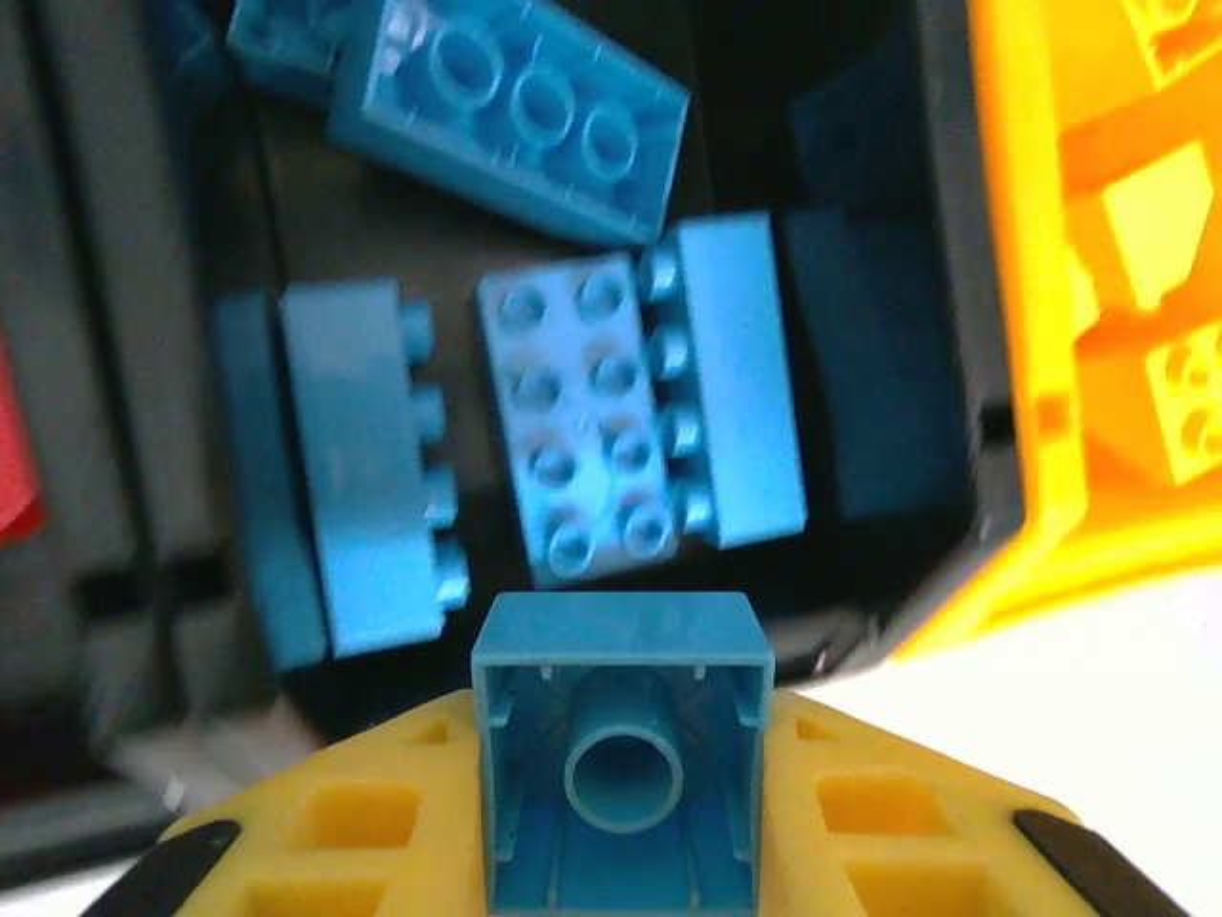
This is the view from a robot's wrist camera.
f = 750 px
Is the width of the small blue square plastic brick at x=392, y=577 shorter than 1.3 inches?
yes

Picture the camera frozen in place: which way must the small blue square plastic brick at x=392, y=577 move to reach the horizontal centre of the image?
right

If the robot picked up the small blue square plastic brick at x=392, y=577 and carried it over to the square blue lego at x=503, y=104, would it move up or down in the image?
up

